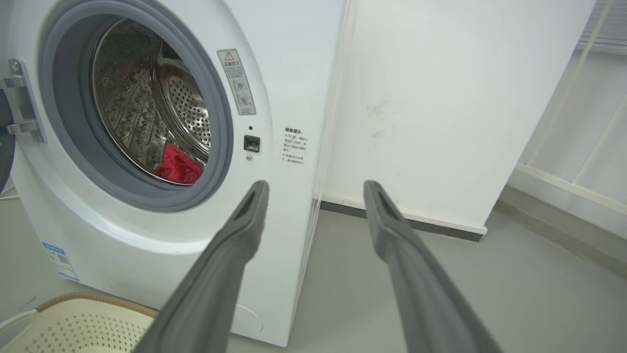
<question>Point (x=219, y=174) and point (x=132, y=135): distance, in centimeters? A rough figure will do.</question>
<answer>~44 centimeters.</answer>
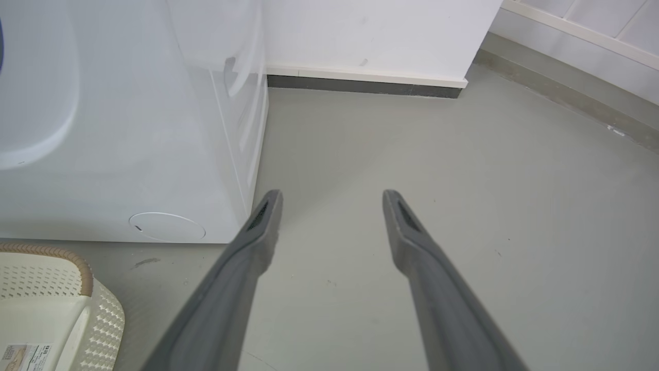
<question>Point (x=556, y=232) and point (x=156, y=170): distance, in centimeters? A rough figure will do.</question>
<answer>~82 centimeters.</answer>
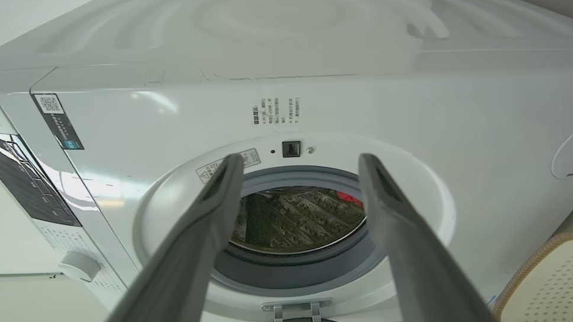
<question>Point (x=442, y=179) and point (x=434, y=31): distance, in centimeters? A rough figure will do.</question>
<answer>~20 centimeters.</answer>
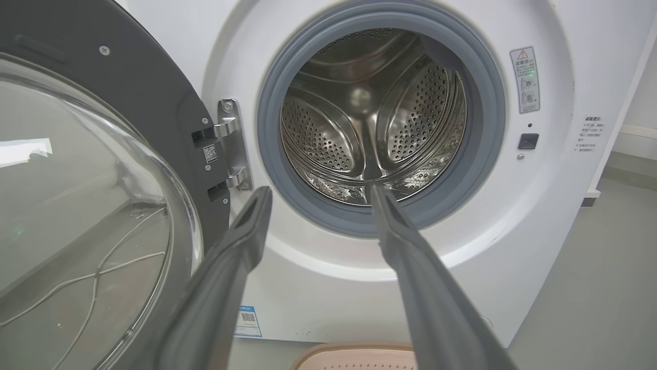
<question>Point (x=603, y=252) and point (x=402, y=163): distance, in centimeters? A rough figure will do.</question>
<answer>~72 centimeters.</answer>
